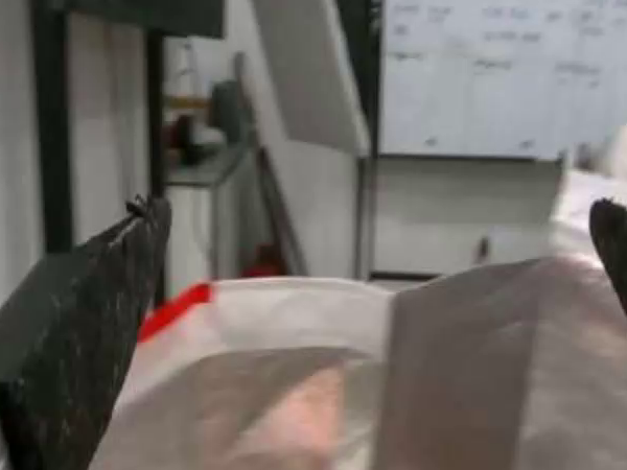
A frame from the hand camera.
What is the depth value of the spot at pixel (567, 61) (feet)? Around 8.9 ft.
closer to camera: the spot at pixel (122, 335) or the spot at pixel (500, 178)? The spot at pixel (122, 335).
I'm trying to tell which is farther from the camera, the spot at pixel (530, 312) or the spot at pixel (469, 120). The spot at pixel (469, 120).
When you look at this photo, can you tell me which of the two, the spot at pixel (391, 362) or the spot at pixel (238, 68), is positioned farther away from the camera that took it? The spot at pixel (238, 68).
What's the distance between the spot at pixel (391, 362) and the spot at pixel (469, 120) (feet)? Around 8.7 ft.
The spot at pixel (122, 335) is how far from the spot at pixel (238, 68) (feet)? Around 9.3 ft.
